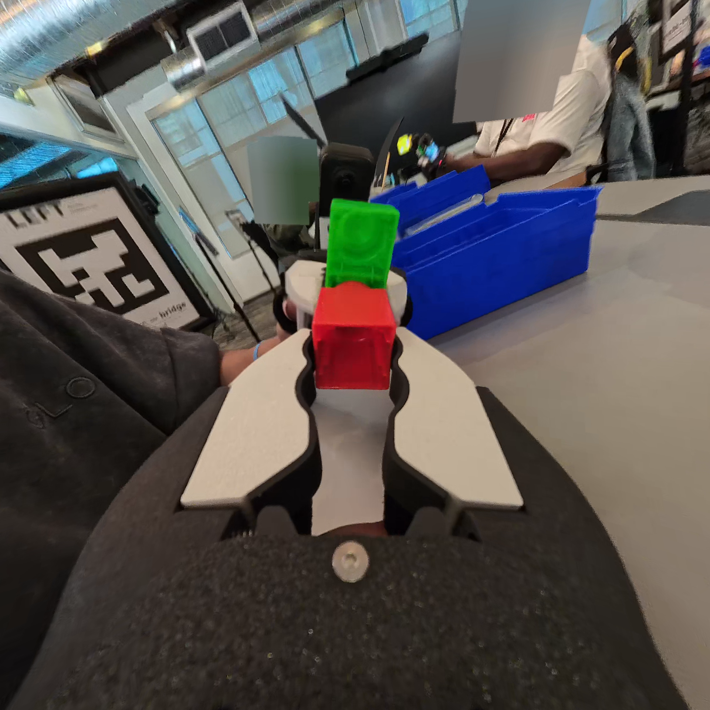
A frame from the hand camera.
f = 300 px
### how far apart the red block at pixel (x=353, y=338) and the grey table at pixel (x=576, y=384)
24.3 centimetres

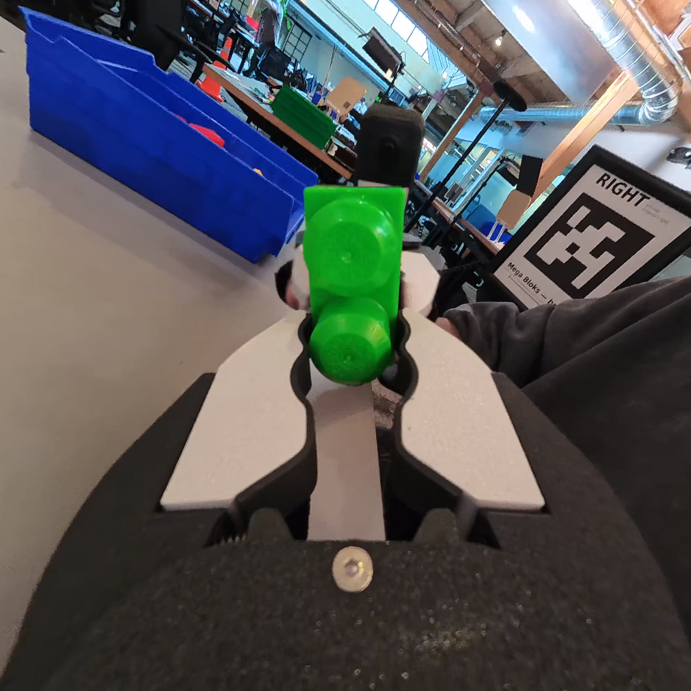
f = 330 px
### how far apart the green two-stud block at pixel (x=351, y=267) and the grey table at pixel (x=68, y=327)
22.6 centimetres

